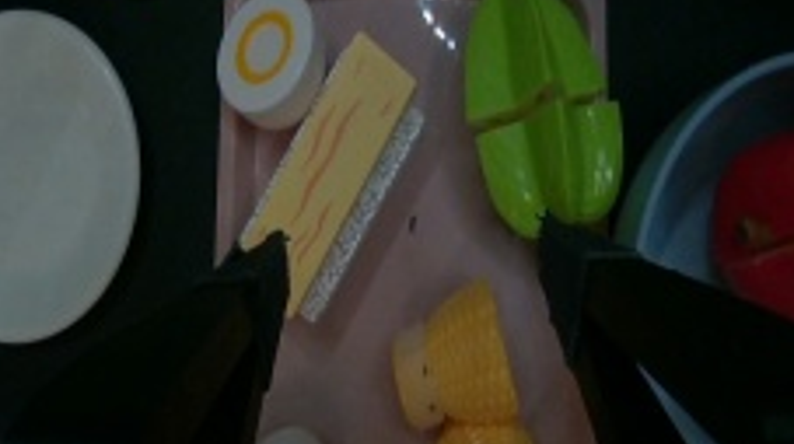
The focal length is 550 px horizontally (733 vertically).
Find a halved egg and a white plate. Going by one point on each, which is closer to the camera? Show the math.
Halved egg: at (271, 50), depth ≈ 21.1 cm
White plate: at (29, 169), depth ≈ 24.1 cm
Compare the depths: 21.1 < 24.1
Closer: halved egg
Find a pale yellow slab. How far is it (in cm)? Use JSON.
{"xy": [334, 169], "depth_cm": 21.1}
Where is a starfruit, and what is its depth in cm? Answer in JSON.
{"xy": [540, 99], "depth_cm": 19.0}
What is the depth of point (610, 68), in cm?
22.9
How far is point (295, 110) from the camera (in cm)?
21.3
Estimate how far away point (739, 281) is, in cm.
18.8
